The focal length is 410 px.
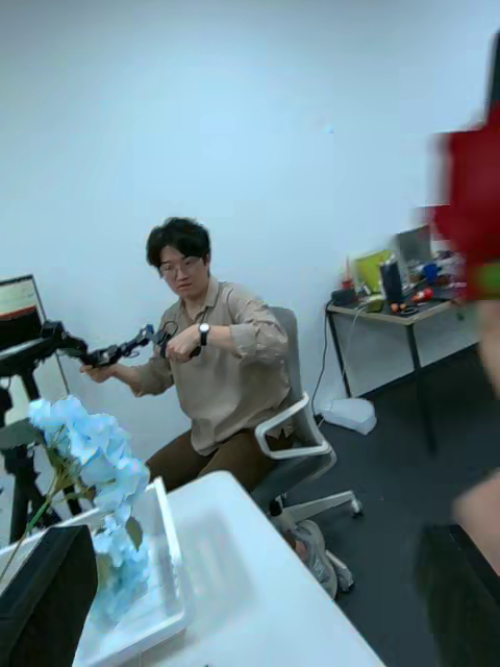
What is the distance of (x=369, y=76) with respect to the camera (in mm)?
2328

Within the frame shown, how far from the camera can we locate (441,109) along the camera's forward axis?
2.498m

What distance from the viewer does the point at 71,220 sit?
1957 mm

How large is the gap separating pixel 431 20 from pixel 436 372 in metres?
2.165

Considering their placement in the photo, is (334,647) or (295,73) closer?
(334,647)

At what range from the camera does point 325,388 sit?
2.591 m

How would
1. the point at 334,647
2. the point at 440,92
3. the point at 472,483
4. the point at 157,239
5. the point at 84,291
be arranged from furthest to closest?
the point at 440,92, the point at 84,291, the point at 472,483, the point at 157,239, the point at 334,647

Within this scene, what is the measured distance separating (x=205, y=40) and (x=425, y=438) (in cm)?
227.9

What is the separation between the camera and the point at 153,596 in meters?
0.686

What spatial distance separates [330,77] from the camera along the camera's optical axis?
7.411 ft

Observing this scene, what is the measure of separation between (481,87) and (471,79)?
0.095 m

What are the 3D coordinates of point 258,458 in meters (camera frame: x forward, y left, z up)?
(1.252, -0.043, -0.376)

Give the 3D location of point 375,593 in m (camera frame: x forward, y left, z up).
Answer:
(1.396, -0.450, -0.891)

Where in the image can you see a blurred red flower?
(474, 198)

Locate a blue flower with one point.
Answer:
(90, 447)

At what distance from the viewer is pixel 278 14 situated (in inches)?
83.74

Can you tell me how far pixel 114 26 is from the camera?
6.242 feet

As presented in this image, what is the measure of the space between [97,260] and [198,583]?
1678 mm

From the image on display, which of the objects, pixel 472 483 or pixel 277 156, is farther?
pixel 277 156
